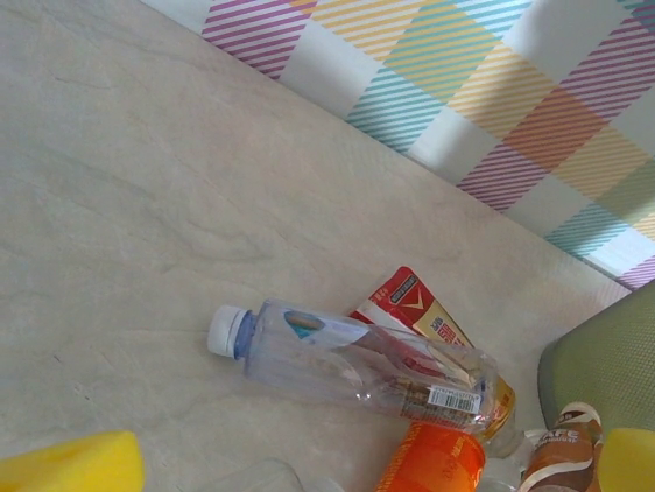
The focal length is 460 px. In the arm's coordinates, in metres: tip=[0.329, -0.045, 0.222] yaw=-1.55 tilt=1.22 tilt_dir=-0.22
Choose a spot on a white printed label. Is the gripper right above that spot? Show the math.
White printed label: pixel (455, 399)
Spot straight below the gripper: below the picture
Offset right in the picture: about 0.131 m
Offset up in the picture: about 0.087 m
Picture right, in the arm's axes = (cos(yaw), sin(yaw)) = (cos(-1.55), sin(-1.55)) = (0.021, -1.000)
Picture up, in the arm's axes = (-sin(yaw), cos(yaw)) = (1.000, 0.021)
Move = offset right * picture right + offset up * picture up = 0.131 * (0.021, -1.000) + 0.087 * (1.000, 0.021) = (0.090, -0.129) m
New position = tip + move = (0.329, -0.045) + (0.090, -0.129) = (0.419, -0.174) m
Length of the move = sqrt(0.090^2 + (-0.129)^2) = 0.157 m
Lined up (within 0.02 m)? 0.157 >= 0.02, so no
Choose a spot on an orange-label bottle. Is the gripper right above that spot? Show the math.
Orange-label bottle: pixel (428, 483)
Spot straight below the gripper: below the picture
Offset right in the picture: about 0.138 m
Offset up in the picture: about 0.050 m
Picture right, in the arm's axes = (cos(yaw), sin(yaw)) = (cos(-1.55), sin(-1.55)) = (0.021, -1.000)
Picture up, in the arm's axes = (-sin(yaw), cos(yaw)) = (1.000, 0.021)
Move = offset right * picture right + offset up * picture up = 0.138 * (0.021, -1.000) + 0.050 * (1.000, 0.021) = (0.053, -0.137) m
New position = tip + move = (0.329, -0.045) + (0.053, -0.137) = (0.382, -0.182) m
Length of the move = sqrt(0.053^2 + (-0.137)^2) = 0.147 m
Lined up (within 0.02 m)? 0.147 >= 0.02, so no
